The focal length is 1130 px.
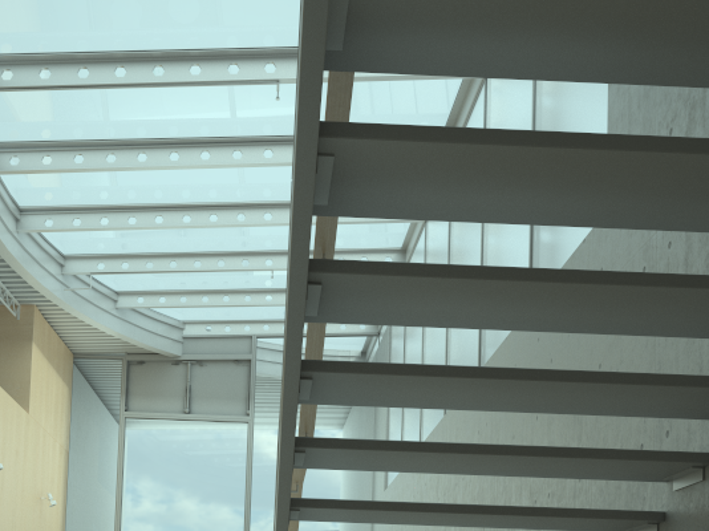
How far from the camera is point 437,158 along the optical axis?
9.45 ft

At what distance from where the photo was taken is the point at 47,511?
15268mm

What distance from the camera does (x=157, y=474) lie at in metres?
17.0

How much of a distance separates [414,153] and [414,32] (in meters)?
0.30

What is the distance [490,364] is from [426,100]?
316 centimetres

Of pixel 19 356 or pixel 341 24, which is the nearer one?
pixel 341 24

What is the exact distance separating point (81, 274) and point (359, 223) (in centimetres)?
375

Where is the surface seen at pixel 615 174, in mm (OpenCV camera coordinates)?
(634, -206, 2953)

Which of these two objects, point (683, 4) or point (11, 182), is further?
point (11, 182)

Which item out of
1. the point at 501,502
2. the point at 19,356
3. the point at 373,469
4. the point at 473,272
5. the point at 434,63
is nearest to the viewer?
the point at 434,63

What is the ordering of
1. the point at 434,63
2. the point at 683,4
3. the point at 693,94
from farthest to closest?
the point at 693,94
the point at 434,63
the point at 683,4

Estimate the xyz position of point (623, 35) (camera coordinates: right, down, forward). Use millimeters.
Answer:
(573, -470, 2674)

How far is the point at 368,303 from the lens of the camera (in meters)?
3.44

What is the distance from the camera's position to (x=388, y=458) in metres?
4.18

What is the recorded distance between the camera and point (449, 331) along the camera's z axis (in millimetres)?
10829

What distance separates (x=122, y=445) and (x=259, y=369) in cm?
242

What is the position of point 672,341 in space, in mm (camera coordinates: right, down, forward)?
(1275, 312, 4683)

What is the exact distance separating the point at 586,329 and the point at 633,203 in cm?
64

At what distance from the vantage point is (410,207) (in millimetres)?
3169

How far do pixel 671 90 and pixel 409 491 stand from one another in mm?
8258

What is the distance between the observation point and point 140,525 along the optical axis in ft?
55.0

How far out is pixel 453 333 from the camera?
10576 mm

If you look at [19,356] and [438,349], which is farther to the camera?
[19,356]
